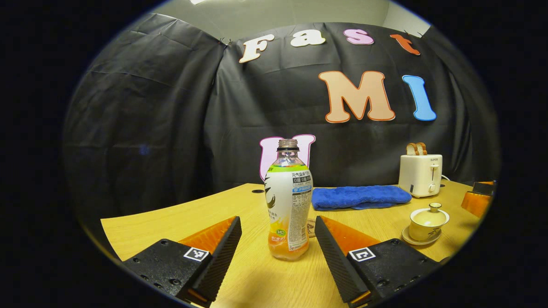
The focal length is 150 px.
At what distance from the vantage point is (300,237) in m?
0.166

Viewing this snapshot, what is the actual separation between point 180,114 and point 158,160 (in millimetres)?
323

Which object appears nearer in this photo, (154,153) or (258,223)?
(258,223)

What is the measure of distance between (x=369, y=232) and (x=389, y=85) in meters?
0.753

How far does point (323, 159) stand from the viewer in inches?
25.68

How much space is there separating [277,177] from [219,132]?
0.749m

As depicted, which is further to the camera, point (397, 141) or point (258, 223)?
point (397, 141)

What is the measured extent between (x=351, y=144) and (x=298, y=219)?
1.843 ft

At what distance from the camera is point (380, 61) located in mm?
483

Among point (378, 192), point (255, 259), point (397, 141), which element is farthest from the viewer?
point (397, 141)

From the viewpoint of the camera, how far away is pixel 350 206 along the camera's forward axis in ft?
1.142

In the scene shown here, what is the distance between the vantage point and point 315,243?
209 millimetres

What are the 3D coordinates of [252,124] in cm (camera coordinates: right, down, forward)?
(-11.7, -18.0, 77.8)

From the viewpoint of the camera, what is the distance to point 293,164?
172 mm

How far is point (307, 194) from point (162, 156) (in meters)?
0.798

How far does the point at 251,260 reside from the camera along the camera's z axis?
0.172 m

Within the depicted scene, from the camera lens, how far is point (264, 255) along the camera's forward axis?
18.4 cm

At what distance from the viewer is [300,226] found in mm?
166

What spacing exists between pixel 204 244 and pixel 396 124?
0.803 m

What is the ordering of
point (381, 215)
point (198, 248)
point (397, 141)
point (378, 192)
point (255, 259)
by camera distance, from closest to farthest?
point (198, 248), point (255, 259), point (381, 215), point (378, 192), point (397, 141)

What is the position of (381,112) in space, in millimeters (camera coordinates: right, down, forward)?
(499, -223, 536)

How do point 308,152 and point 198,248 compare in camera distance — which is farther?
point 308,152

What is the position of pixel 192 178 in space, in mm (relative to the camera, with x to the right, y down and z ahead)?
(-483, 162, 776)
